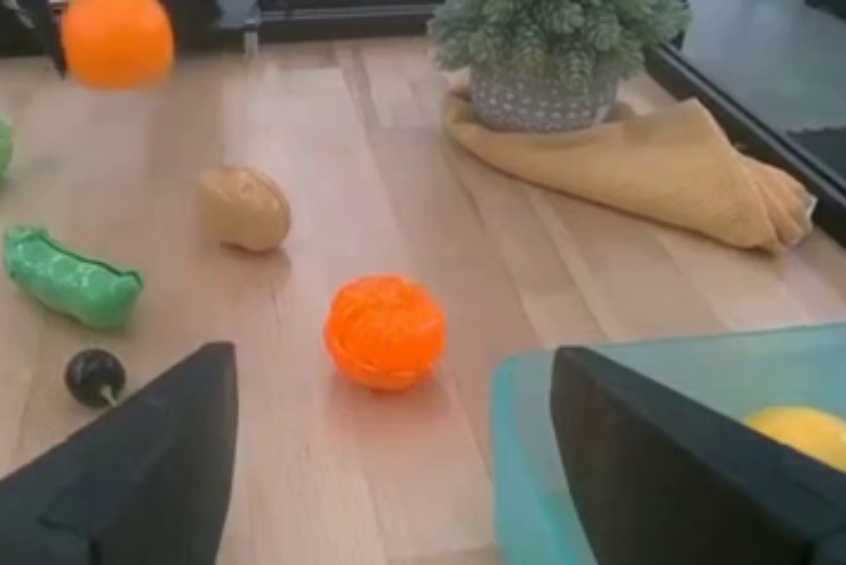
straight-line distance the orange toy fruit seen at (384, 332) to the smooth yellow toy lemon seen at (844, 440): 17.0 centimetres
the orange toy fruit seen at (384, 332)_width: 5.0 centimetres
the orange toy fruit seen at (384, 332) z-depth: 32.1 centimetres
